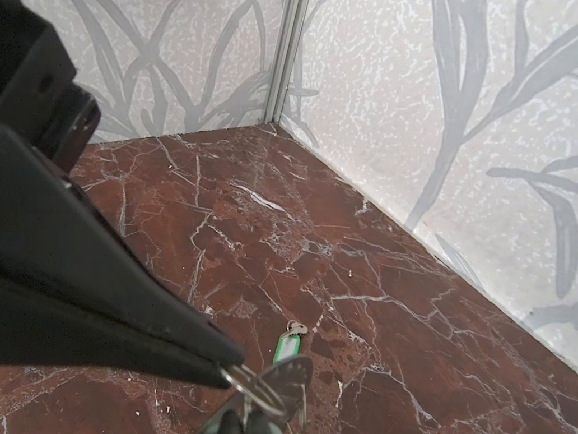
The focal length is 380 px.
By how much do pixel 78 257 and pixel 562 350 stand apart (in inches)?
24.42

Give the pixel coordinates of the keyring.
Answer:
(256, 388)

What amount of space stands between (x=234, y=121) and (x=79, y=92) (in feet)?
2.454

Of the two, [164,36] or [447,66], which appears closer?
[447,66]

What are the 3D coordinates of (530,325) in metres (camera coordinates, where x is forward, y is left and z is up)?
(0.561, -0.319, -0.136)

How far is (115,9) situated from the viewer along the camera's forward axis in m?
0.576

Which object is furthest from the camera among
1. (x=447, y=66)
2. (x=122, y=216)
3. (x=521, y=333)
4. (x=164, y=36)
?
(x=164, y=36)

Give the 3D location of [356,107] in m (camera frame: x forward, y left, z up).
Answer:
(0.717, -0.118, 0.189)

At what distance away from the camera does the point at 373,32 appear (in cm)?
66.0

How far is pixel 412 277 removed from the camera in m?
0.551

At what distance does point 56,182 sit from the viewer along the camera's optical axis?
0.234 ft

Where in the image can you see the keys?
[287, 346]

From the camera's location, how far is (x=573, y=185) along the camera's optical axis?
50.2 cm

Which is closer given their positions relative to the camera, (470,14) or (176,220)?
(176,220)

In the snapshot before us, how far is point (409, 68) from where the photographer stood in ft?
2.057

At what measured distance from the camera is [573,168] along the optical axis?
1.637 ft

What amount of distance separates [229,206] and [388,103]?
1.051ft

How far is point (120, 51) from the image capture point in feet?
2.012

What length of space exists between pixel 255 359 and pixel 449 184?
402mm
